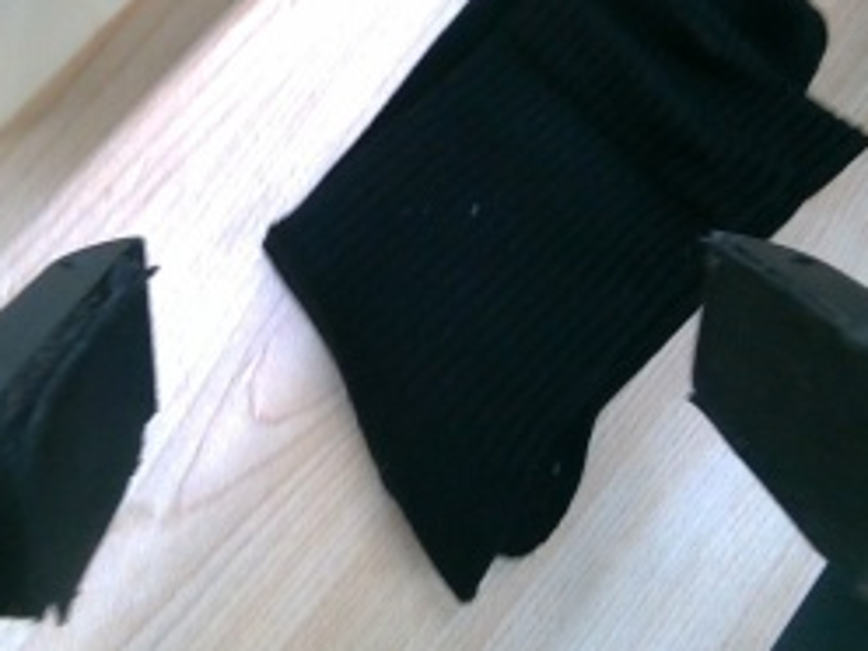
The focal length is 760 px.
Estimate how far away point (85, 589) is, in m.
0.177
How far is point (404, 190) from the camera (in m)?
0.183
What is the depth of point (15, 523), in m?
0.066
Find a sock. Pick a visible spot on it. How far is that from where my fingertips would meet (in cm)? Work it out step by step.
Where the fingertips would meet: pixel (411, 288), depth: about 11.4 cm
Sock: pixel (600, 124), depth: about 18.7 cm
Ahead = object depth - fingertip depth = 18.7 - 11.4 = 7.3 cm
Right of the fingertips: about 5.3 cm
Down from the fingertips: about -3.6 cm
Straight-line distance = sqrt(ahead^2 + right^2 + down^2) = sqrt(7.3^2 + 5.3^2 + (-3.6)^2) = 9.7 cm
